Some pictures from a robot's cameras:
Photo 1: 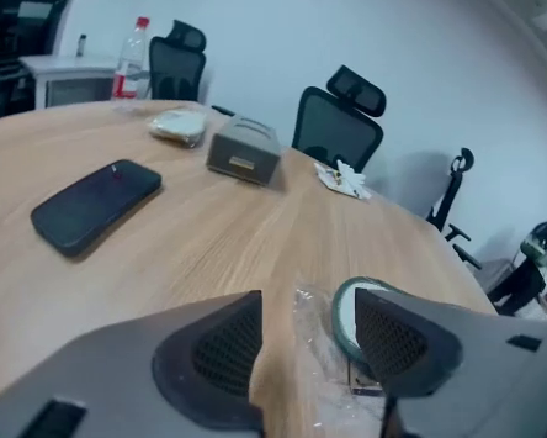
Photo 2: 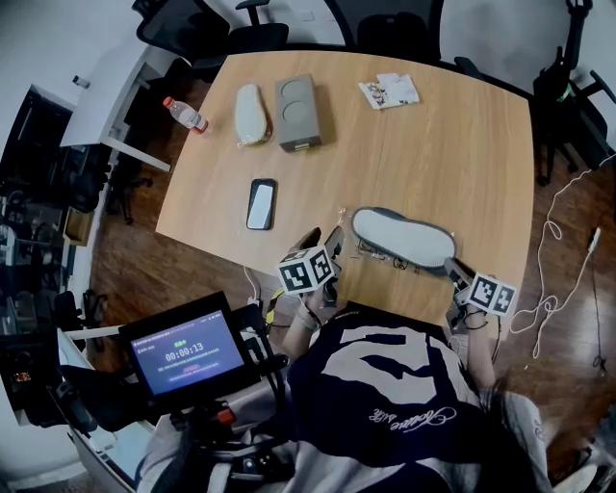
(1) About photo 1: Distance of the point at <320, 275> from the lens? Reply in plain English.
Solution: The distance between the camera and the point at <320, 275> comes out to 22.3cm.
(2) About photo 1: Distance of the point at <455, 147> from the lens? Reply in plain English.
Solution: In camera coordinates, the point at <455, 147> has a depth of 99.5cm.
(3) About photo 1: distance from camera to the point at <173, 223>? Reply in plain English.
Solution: The z-distance from the camera to the point at <173, 223> is 20.5cm.
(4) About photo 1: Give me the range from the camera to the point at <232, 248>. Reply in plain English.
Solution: Relative to the camera, the point at <232, 248> sits at a depth of 21.1cm.
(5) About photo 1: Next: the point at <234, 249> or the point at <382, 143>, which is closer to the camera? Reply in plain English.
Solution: Of the two, the point at <234, 249> and the point at <382, 143>, the one nearest the camera is the point at <234, 249>.
